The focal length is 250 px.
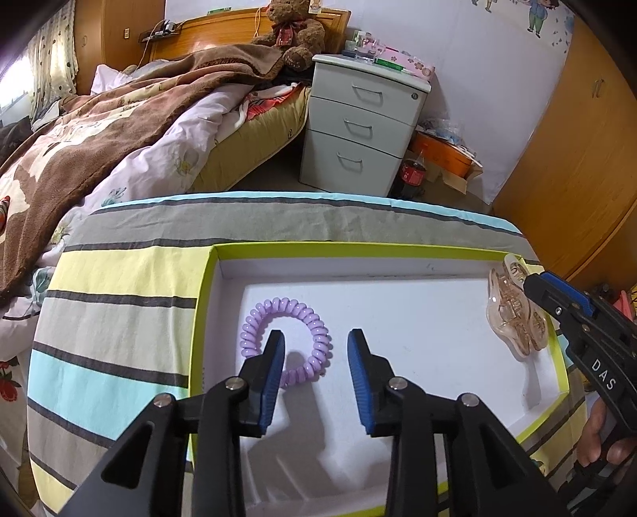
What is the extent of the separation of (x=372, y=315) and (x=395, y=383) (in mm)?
84

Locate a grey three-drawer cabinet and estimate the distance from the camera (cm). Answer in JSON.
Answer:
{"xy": [358, 131], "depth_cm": 76.7}

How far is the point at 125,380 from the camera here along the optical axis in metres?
0.11

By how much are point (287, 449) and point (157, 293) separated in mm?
131

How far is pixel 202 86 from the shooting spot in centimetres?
45.4

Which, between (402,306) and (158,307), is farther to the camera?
(402,306)

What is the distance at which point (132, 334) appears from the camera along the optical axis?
0.13 meters

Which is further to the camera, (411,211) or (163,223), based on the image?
(411,211)

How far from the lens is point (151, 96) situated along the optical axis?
0.56m

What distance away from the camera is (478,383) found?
0.14 metres

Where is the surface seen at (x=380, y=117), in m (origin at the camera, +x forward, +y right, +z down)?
(0.694, 0.224, -0.535)

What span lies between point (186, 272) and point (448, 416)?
174 millimetres

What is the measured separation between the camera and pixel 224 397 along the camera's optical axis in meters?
0.07

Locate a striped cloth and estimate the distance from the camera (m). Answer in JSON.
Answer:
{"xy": [120, 302], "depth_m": 0.136}

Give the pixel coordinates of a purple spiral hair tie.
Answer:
(285, 342)

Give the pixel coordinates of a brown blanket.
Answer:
(100, 119)

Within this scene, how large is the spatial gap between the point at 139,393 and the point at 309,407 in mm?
104

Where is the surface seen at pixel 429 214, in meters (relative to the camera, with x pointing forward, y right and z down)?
(0.237, 0.123, -0.063)

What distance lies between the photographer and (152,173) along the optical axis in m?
0.33

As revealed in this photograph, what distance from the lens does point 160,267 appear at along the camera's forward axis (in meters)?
0.16

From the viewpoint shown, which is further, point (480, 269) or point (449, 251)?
point (480, 269)
